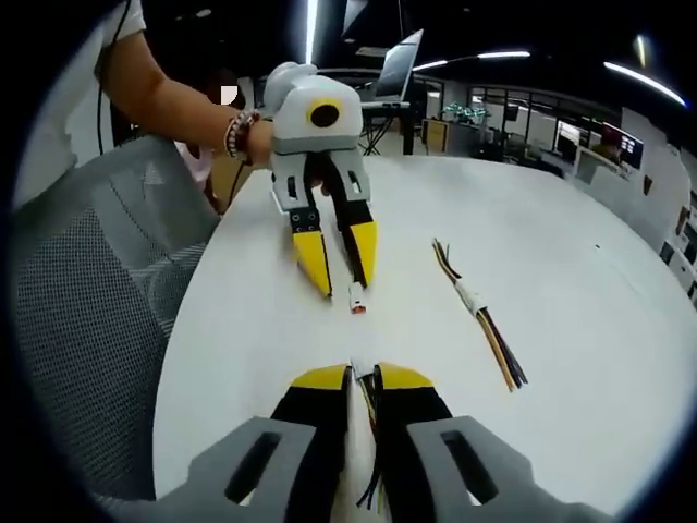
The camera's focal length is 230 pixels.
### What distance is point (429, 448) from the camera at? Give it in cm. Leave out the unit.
4.5

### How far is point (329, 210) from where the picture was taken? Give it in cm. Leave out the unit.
29.6

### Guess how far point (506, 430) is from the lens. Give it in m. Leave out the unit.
0.084

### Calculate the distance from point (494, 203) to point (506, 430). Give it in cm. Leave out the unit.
35.2

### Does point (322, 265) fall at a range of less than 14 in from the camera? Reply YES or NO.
YES

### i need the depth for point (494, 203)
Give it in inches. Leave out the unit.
13.0

